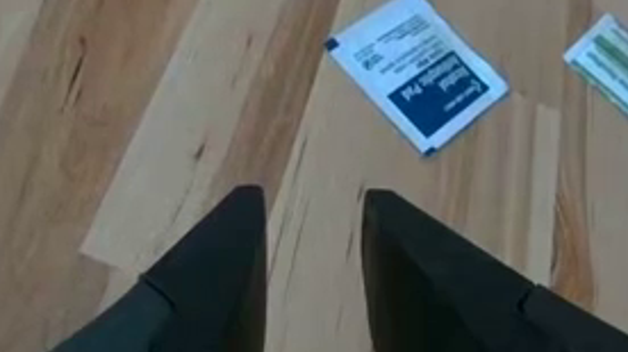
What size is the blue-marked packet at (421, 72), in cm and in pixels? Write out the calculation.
True size ≈ 5.0 cm
Edge pixels: (370, 17), (468, 123)
Size in pixels = √((468 − 370)² + (123 − 17)²) = 144 px
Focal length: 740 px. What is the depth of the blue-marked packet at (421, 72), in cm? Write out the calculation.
Distance = focal length × true size ÷ size in pixels = 740 × 5.0 ÷ 144 = 25.7 cm
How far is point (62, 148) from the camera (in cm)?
19.9
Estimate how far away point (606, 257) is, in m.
0.23
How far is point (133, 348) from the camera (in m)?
0.06
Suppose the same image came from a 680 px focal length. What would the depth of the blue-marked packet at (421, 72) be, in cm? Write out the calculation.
Distance = focal length × true size ÷ size in pixels = 680 × 5.0 ÷ 144 = 23.6 cm
